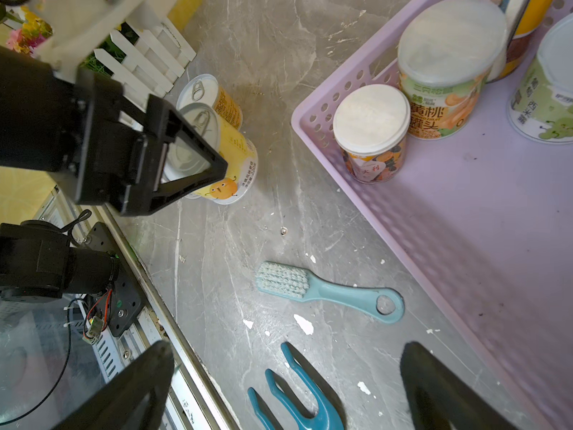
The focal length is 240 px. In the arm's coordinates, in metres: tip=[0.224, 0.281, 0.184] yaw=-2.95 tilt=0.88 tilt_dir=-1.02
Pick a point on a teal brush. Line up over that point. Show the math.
Teal brush: at (292, 282)
Where the gripper would land: (348, 326)
Offset right in the picture ≈ -0.055 m
Offset up in the picture ≈ 0.041 m
Picture right, in the arm's axes = (cos(yaw), sin(yaw)) = (cos(-2.95), sin(-2.95)) = (-0.982, -0.190)
Picture up, in the arm's axes = (-sin(yaw), cos(yaw)) = (0.190, -0.982)
Move = offset right * picture right + offset up * picture up = -0.055 * (-0.982, -0.190) + 0.041 * (0.190, -0.982) = (0.062, -0.030) m
Goal = tip + move = (0.224, 0.281) + (0.062, -0.030) = (0.286, 0.251) m
Length of the move = sqrt(0.062^2 + (-0.030)^2) = 0.069 m
Lined up before moving (within 0.02 m)? 0.069 >= 0.02, so no
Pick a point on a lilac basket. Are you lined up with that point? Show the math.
Lilac basket: at (495, 212)
Where the gripper would land: (348, 326)
Offset right in the picture ≈ 0.143 m
Offset up in the picture ≈ 0.097 m
Picture right, in the arm's axes = (cos(yaw), sin(yaw)) = (cos(-2.95), sin(-2.95)) = (-0.982, -0.190)
Picture up, in the arm's axes = (-sin(yaw), cos(yaw)) = (0.190, -0.982)
Move = offset right * picture right + offset up * picture up = 0.143 * (-0.982, -0.190) + 0.097 * (0.190, -0.982) = (-0.122, -0.122) m
Goal = tip + move = (0.224, 0.281) + (-0.122, -0.122) = (0.102, 0.159) m
Length of the move = sqrt((-0.122)^2 + (-0.122)^2) = 0.173 m
Lined up (within 0.02 m)? 0.173 >= 0.02, so no
